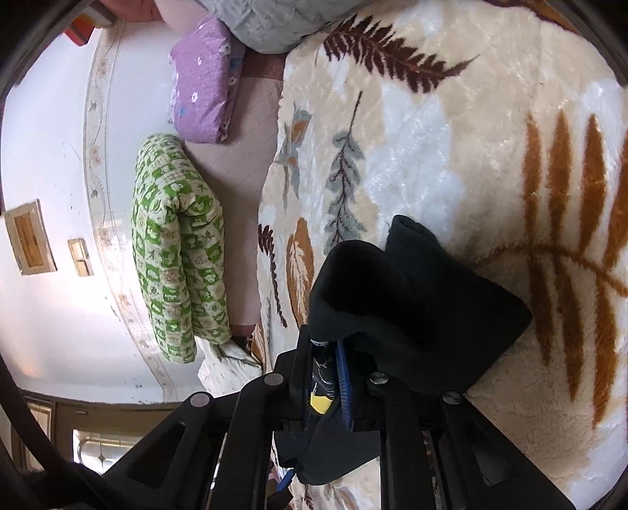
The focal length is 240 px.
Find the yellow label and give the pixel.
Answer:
(320, 404)

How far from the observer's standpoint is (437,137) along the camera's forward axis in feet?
0.351

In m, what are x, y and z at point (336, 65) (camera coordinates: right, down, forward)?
(0.016, -0.209, 0.181)

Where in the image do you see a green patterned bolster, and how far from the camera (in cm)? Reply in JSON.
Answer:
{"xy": [172, 251], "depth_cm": 37.1}

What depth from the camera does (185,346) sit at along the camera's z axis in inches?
20.17

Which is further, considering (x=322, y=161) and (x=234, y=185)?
(x=234, y=185)

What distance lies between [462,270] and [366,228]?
95 mm

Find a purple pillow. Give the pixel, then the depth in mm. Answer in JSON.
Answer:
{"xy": [204, 79], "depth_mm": 280}

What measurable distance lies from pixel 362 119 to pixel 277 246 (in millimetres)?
296

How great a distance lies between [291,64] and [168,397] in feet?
5.598

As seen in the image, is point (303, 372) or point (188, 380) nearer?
point (303, 372)

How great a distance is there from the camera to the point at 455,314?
10.0 cm

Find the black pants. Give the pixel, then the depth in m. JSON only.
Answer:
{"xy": [412, 306], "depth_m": 0.120}

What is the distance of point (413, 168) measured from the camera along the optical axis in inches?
5.05

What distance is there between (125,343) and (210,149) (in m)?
1.098

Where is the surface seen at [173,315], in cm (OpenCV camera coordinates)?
(-31.7, 9.8, 44.5)

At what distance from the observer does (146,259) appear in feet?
1.186

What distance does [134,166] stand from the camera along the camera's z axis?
531 millimetres

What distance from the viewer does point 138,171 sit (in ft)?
1.312

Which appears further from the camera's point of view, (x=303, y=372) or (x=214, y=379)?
(x=214, y=379)

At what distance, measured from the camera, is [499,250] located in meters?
0.085
